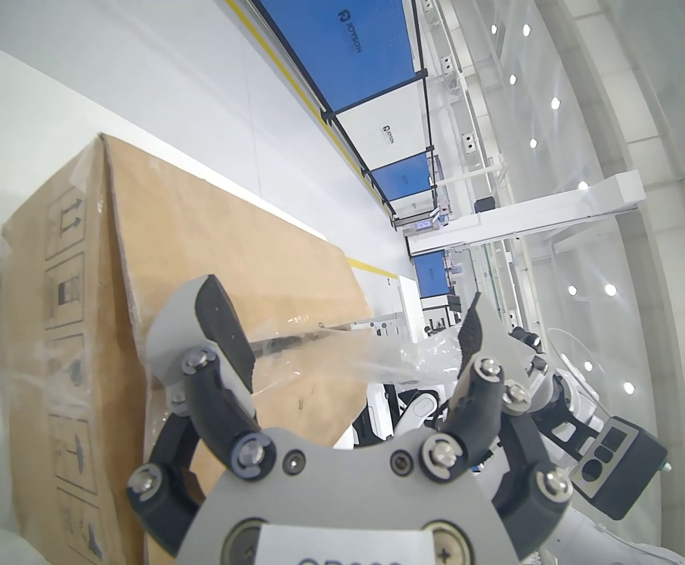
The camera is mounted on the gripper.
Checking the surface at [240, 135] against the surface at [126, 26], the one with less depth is the surface at [126, 26].
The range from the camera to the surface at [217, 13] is 1.43 m.
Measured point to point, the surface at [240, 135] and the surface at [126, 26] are 0.65 m apart.
